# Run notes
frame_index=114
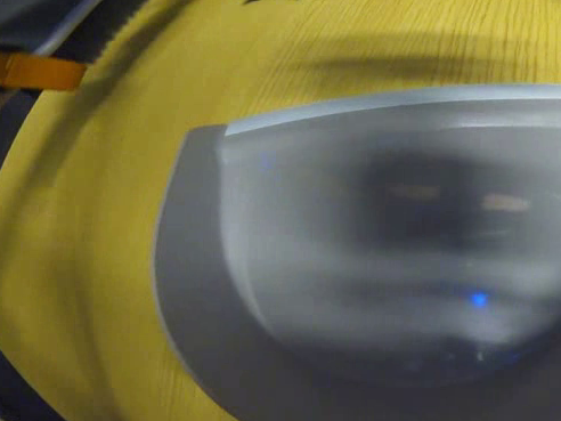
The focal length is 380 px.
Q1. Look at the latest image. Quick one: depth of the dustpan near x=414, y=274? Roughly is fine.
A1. 136 millimeters

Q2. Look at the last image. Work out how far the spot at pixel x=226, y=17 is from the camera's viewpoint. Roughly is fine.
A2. 267 millimeters

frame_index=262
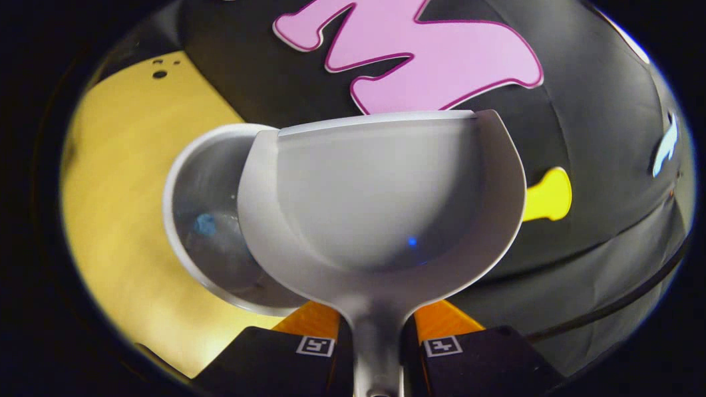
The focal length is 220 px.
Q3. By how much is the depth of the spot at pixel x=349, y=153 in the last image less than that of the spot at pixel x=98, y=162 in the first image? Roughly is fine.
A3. 107 millimeters

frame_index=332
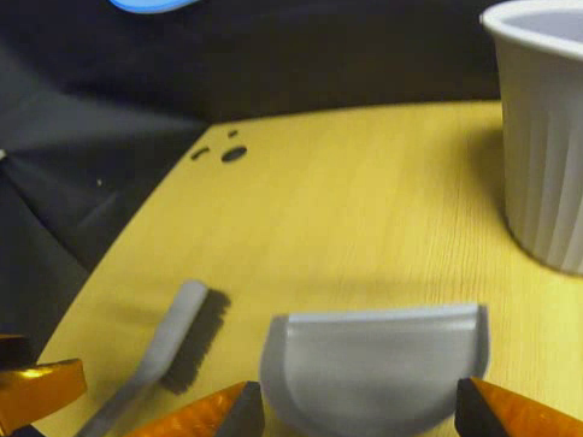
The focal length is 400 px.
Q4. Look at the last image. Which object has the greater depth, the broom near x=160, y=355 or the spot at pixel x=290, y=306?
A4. the spot at pixel x=290, y=306

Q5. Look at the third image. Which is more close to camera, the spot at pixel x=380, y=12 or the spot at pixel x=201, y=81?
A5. the spot at pixel x=380, y=12

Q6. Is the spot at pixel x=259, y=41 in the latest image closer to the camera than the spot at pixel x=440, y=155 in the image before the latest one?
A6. no

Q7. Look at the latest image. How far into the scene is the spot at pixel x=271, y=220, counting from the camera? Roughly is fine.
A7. 556 millimeters

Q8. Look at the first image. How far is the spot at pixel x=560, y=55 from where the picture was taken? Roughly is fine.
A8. 138 millimeters

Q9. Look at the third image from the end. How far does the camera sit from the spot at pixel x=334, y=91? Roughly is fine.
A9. 188 millimeters

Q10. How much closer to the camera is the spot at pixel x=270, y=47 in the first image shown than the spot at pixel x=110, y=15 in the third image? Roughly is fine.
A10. 353 millimeters

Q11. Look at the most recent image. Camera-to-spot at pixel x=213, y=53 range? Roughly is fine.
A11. 633 millimeters

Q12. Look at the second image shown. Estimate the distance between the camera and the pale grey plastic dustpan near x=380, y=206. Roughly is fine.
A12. 156 millimeters

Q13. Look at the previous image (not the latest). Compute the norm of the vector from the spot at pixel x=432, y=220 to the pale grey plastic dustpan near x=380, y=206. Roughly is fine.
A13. 40 millimeters

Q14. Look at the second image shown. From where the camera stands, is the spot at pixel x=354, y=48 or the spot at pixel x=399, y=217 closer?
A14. the spot at pixel x=399, y=217

